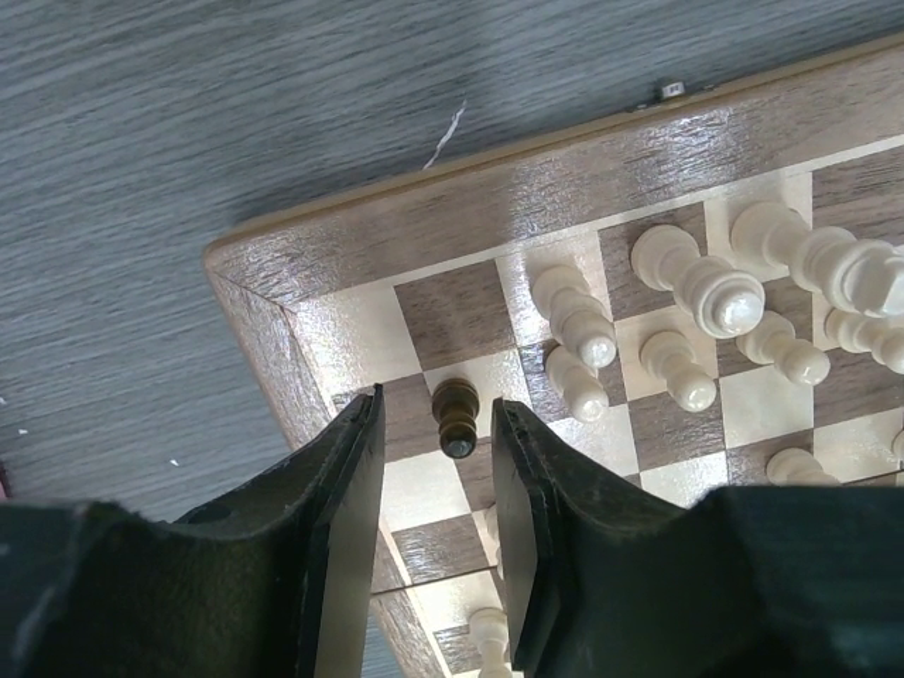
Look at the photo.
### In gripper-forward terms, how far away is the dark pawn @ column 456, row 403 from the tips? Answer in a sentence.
Ignoring sideways offset, the dark pawn @ column 456, row 403 is ahead of the fingertips along the approach axis by 1.1 centimeters.

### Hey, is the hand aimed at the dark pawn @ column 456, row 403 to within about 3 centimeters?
Yes

